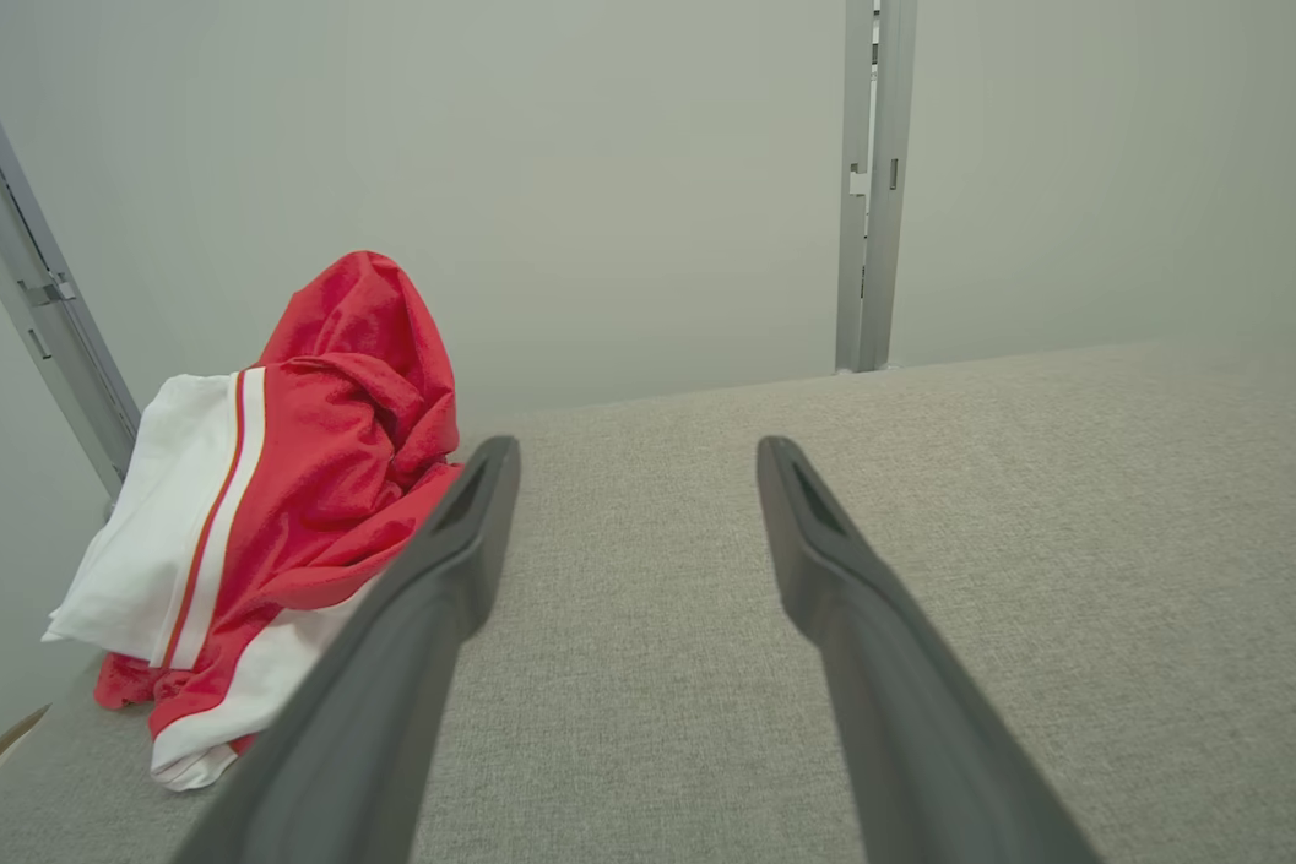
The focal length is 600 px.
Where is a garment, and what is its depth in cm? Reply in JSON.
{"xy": [280, 489], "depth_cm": 27.2}
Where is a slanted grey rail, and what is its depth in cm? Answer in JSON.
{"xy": [10, 245], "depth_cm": 61.2}
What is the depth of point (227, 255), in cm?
71.9
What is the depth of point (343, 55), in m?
0.63
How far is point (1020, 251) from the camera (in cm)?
73.6
